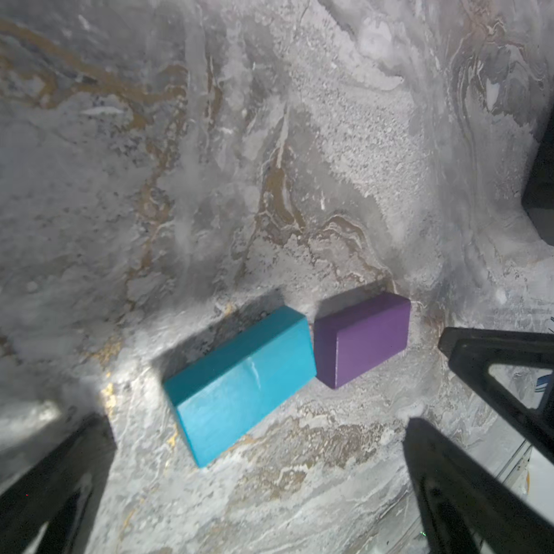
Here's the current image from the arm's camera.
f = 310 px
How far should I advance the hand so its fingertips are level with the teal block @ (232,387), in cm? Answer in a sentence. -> The along-axis distance from the fingertips to the teal block @ (232,387) works out to 1.8 centimeters.
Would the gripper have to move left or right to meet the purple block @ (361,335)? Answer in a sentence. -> Relative to the end effector, the purple block @ (361,335) falls on the right.
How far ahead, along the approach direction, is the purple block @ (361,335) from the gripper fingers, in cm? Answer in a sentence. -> Moving straight along its axis, the tool tip reaches the level of the purple block @ (361,335) after 5.6 centimeters.
